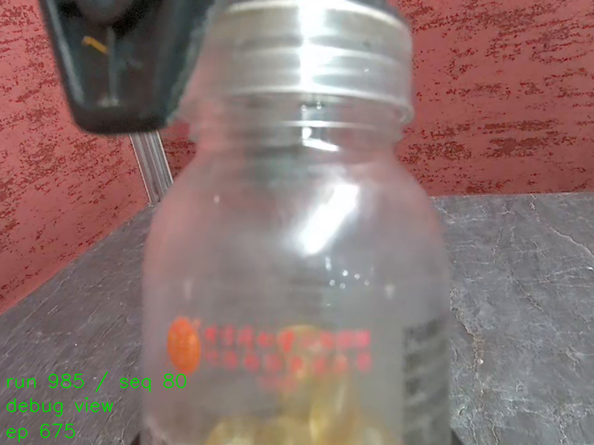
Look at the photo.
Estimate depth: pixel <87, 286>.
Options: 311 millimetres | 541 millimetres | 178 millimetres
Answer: 541 millimetres
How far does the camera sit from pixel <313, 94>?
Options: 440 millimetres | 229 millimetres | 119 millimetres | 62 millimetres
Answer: 62 millimetres
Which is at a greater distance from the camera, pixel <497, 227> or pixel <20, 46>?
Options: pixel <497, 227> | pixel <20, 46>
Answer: pixel <20, 46>
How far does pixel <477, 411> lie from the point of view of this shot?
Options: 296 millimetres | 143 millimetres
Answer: 296 millimetres
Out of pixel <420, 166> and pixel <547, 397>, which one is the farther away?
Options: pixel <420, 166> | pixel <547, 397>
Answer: pixel <420, 166>
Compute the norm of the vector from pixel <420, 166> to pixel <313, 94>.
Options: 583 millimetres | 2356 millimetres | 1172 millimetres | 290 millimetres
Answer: 583 millimetres
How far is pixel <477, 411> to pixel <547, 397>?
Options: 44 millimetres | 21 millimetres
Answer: 44 millimetres
